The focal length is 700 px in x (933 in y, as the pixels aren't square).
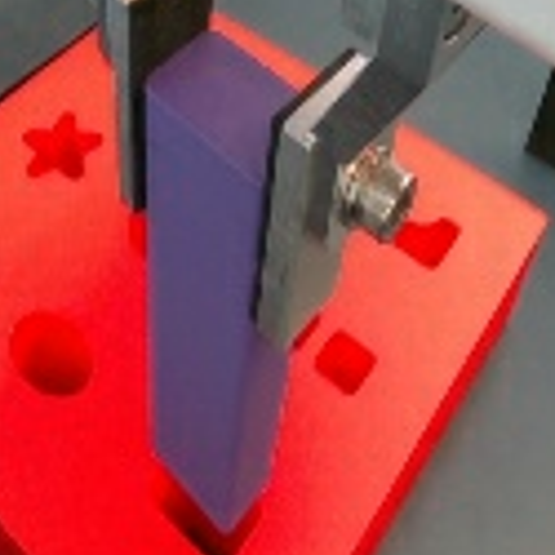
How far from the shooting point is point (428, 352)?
0.274m

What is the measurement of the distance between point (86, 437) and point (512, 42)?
0.365 metres

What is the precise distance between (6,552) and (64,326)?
7.0cm

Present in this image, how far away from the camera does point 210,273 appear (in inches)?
5.88

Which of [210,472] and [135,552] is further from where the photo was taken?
[135,552]

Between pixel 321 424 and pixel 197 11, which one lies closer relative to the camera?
pixel 197 11

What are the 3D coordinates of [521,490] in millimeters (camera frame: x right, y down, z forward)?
(102, 68, 304)

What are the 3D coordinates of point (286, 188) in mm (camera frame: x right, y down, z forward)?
(1, -11, 123)

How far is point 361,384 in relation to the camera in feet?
0.922

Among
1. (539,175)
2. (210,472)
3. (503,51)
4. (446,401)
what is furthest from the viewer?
(503,51)

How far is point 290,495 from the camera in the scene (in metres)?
0.234

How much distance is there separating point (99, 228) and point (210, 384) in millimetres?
141

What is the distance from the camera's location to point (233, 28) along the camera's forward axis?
1.255ft

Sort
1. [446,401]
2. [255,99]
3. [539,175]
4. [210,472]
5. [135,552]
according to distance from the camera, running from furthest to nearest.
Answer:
[539,175] → [446,401] → [135,552] → [210,472] → [255,99]

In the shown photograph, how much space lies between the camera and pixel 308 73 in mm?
369

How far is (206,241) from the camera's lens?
0.145m

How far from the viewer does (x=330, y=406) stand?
25.6 centimetres

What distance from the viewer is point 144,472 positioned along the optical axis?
0.232 meters

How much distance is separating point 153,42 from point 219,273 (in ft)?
0.122

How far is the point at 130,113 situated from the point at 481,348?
20.9cm

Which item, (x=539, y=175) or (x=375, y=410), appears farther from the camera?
(x=539, y=175)

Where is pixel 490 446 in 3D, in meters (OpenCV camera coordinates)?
(0.092, 0.056, 0.314)

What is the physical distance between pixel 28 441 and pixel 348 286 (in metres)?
0.134
